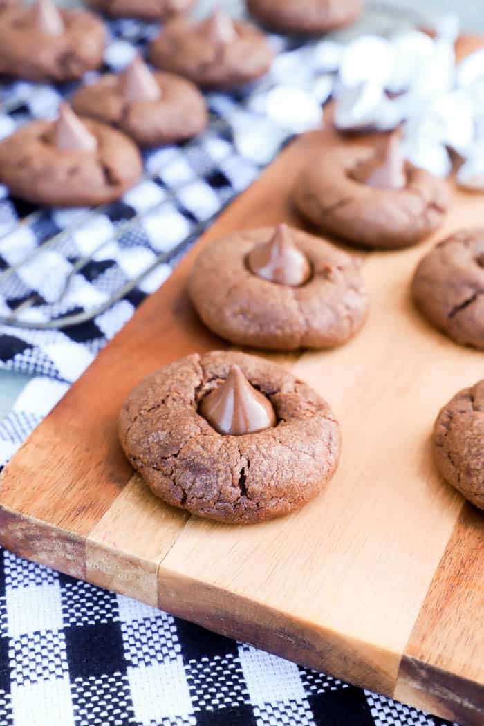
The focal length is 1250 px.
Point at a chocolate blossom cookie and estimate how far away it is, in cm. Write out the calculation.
Position in the image: (230, 436)
Edge pixels: (121, 417), (339, 455)
Span in the image = √((339 - 121)² + (455 - 417)²) = 221 px
True span ≈ 6.1 cm
Distance = focal length × true span / span in the image = 1250 × 6.1 / 221 = 34.5 cm
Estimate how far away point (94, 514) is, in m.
0.340
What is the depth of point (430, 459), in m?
0.362
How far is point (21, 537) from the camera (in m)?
0.340
